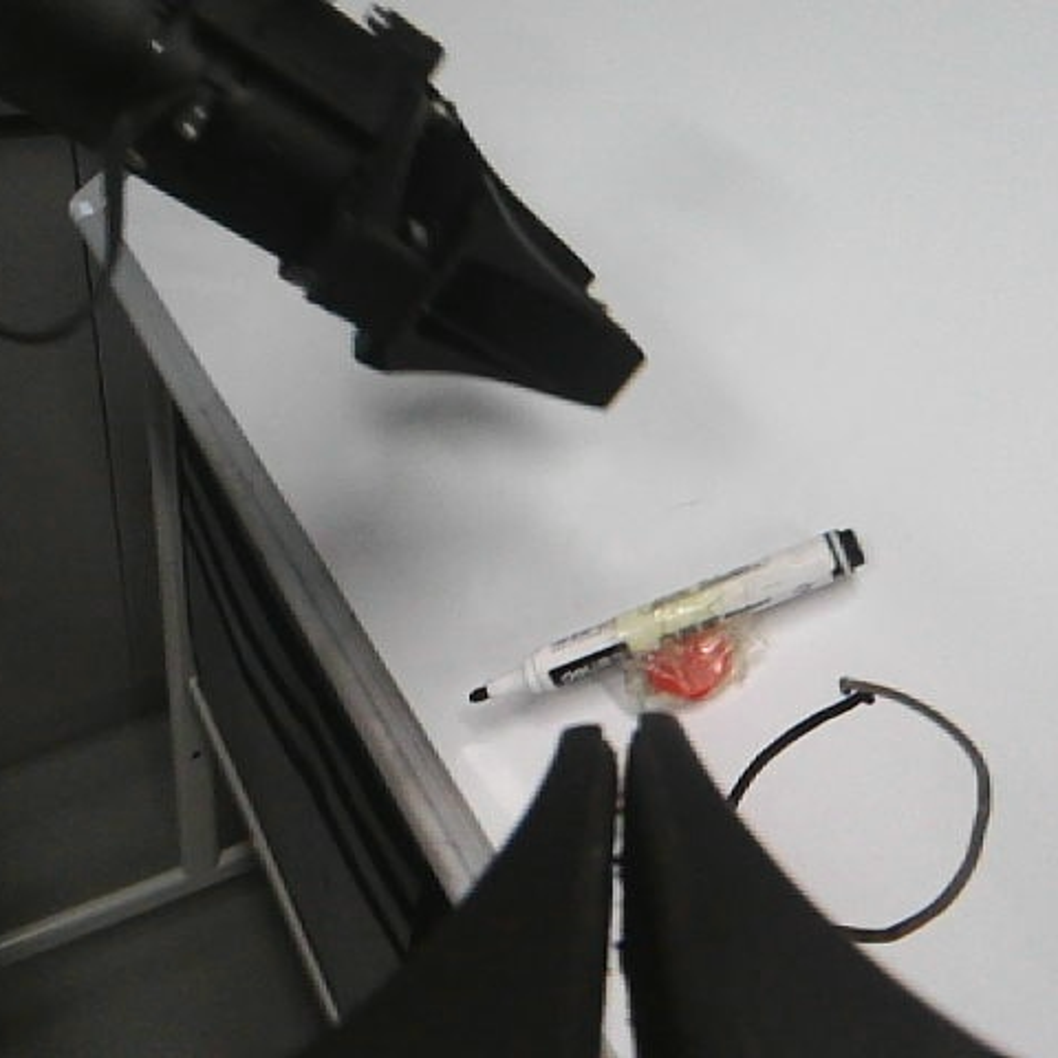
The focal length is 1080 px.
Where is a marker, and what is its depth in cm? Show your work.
Location: (787, 574)
Edges: (470, 698), (858, 546)
Size in pixels = √((858 − 470)² + (698 − 546)²) = 417 px
Actual size ≈ 13.7 cm
Depth = focal length × actual size ÷ size in pixels = 1080 × 13.7 ÷ 417 = 35.5 cm
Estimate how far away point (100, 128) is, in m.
0.25
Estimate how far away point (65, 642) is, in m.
1.19
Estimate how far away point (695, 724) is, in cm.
35.1
